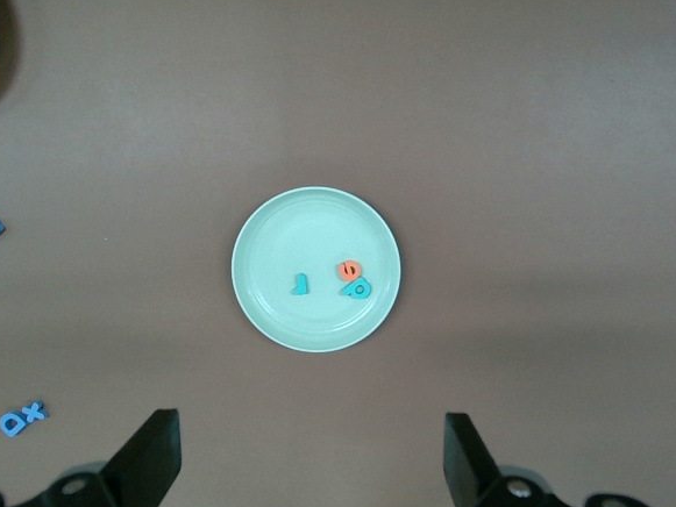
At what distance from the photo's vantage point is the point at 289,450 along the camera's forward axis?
1.958ft

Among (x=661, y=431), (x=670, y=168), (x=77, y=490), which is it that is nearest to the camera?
(x=77, y=490)

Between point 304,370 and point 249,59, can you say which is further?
point 304,370

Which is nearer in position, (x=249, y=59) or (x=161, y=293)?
(x=249, y=59)

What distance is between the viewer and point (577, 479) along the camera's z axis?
58.5cm

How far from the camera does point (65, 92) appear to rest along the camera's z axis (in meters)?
0.536

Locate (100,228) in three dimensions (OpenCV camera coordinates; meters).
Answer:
(-0.293, -0.031, 0.559)

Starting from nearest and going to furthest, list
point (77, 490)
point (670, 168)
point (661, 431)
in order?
point (77, 490) → point (670, 168) → point (661, 431)

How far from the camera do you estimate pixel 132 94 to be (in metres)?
0.533

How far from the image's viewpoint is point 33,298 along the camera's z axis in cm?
57.7

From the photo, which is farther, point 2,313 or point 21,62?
point 2,313

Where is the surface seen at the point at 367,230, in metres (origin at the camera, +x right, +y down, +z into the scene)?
(0.035, -0.027, 0.538)

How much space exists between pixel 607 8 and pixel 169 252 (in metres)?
0.584

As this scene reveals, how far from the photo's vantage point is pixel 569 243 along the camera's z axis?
0.538m

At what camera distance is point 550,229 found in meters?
0.537

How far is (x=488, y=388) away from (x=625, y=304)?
7.85 inches

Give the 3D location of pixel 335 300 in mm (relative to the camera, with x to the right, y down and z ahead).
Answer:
(-3, 58, 556)

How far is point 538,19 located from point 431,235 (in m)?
0.271

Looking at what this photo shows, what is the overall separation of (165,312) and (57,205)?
185 millimetres

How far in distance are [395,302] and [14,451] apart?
21.89 inches

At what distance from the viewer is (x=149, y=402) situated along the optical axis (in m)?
0.595

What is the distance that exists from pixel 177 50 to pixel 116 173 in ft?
0.534

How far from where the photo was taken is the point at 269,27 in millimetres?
515
